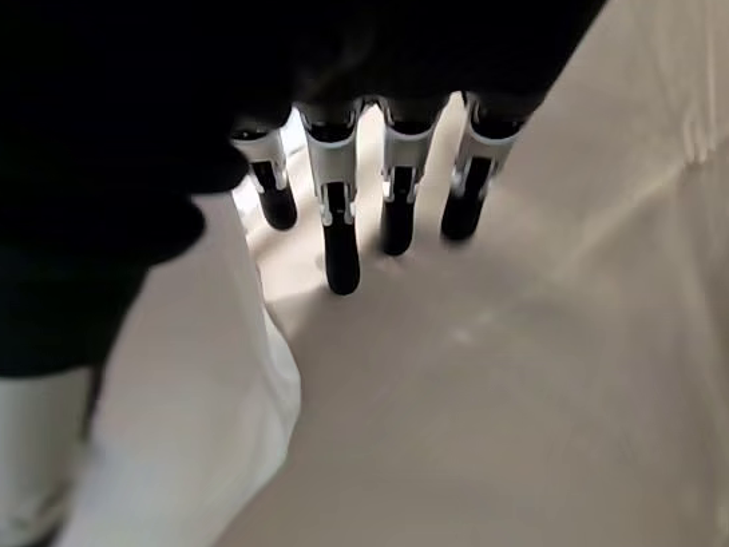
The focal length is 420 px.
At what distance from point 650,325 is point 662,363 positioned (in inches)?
0.95

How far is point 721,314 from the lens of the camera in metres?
0.259

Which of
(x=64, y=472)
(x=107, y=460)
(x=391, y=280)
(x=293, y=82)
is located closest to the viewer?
(x=293, y=82)

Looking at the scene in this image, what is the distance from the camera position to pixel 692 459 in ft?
0.835

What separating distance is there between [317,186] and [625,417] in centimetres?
20.6

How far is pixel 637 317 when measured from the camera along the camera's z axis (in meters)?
0.233

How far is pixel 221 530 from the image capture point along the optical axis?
0.539 ft

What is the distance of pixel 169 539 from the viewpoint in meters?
0.148

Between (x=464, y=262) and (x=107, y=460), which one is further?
(x=464, y=262)

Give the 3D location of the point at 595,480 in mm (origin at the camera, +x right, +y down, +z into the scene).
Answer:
(122, 109, 226)

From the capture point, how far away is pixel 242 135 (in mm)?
130

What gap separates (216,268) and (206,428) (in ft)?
0.196

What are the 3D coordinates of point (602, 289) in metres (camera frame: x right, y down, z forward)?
(0.121, 0.008, 0.224)

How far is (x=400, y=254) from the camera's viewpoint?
18.9 centimetres

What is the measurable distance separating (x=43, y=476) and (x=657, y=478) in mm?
291

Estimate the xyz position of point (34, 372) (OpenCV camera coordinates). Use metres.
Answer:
(-0.067, 0.020, 0.082)

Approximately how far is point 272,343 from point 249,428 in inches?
1.38

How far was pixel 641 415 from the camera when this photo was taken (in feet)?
0.774

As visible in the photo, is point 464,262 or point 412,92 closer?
point 412,92

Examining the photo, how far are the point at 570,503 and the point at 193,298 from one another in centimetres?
21.3

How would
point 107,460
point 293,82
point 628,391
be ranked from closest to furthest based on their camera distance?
point 293,82, point 107,460, point 628,391

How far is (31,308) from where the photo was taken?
7.1cm

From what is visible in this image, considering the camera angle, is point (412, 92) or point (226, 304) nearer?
point (412, 92)
